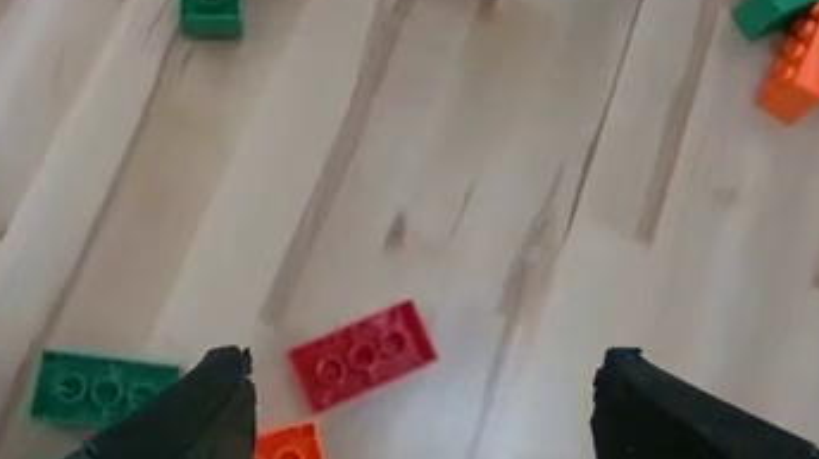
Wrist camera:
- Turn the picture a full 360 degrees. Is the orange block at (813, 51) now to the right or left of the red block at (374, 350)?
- right
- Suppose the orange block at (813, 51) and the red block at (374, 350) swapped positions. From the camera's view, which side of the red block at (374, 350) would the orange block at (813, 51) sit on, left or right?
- left
